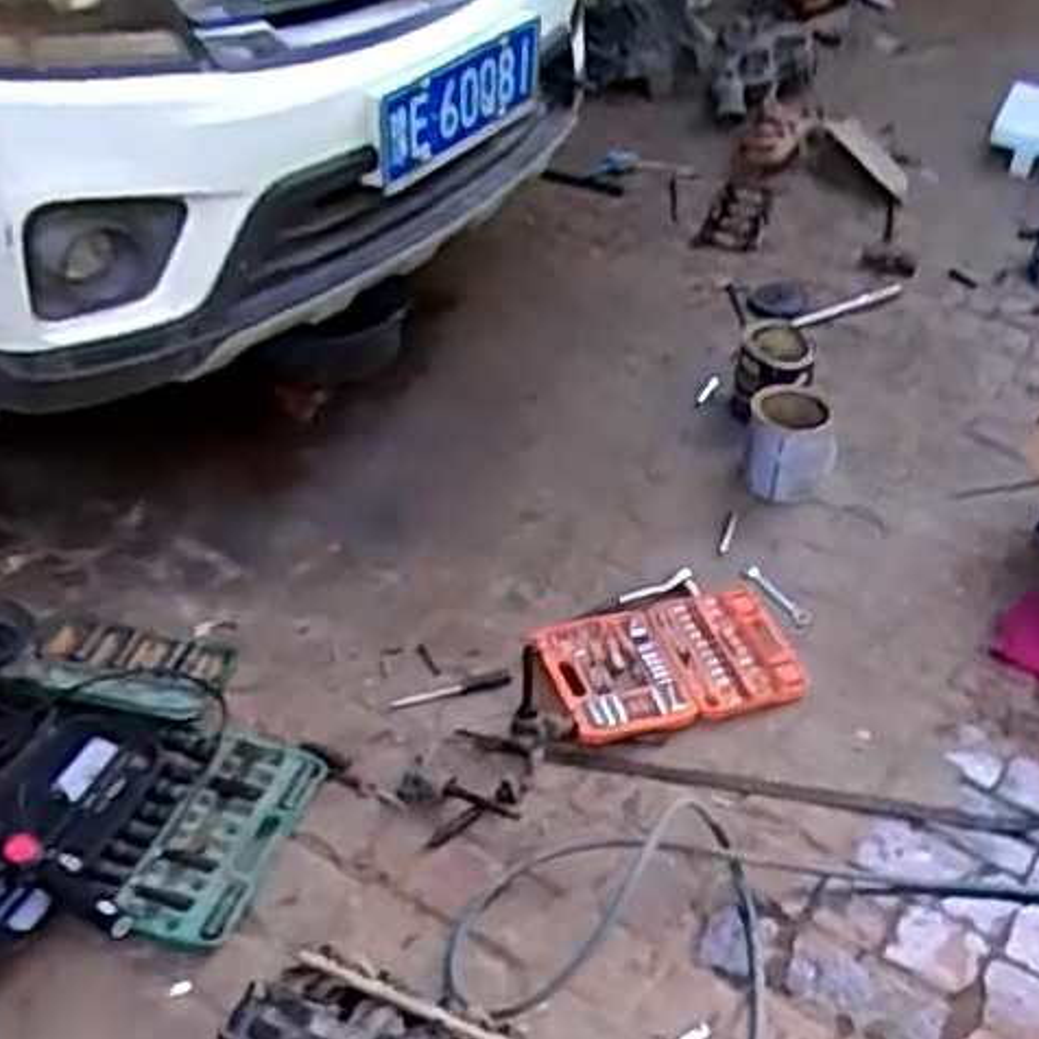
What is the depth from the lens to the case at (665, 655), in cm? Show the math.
Opposite edges: (548, 690), (786, 638)
Actual span across the view ≈ 37.9 cm
Apparent span = √((786 - 548)² + (690 - 638)²) = 244 px
Focal length ≈ 1270 px
Depth = focal length × actual span / apparent span = 1270 × 37.9 / 244 = 197.3 cm
